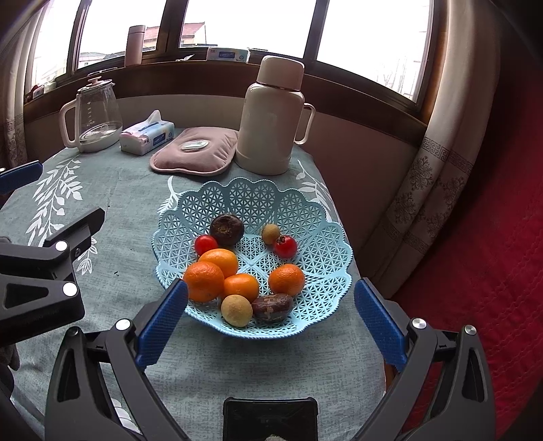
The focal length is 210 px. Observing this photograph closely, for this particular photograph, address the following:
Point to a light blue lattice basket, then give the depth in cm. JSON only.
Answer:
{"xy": [305, 210], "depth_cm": 28.7}

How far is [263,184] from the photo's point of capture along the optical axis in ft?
0.971

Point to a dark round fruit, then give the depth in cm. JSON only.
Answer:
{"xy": [226, 230], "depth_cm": 25.4}

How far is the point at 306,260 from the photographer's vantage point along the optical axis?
262 millimetres

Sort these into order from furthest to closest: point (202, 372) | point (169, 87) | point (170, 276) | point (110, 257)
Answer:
point (169, 87) > point (110, 257) > point (170, 276) > point (202, 372)

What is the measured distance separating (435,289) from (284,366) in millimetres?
883

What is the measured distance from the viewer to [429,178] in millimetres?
604

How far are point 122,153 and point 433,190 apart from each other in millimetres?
1024

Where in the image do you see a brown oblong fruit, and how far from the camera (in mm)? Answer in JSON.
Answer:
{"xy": [272, 307], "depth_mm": 169}

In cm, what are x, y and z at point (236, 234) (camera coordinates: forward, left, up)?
(25.6, 4.0, -1.5)

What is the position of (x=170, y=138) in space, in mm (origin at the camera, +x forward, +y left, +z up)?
(487, 267, 226)

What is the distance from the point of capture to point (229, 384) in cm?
14.0

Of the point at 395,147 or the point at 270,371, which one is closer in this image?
the point at 270,371

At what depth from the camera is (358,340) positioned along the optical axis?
0.617ft

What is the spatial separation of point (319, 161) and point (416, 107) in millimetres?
552

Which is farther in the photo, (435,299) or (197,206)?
(435,299)

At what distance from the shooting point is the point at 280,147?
0.404m

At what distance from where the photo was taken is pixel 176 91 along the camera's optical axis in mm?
521

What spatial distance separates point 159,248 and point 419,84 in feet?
3.477

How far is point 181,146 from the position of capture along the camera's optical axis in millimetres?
401
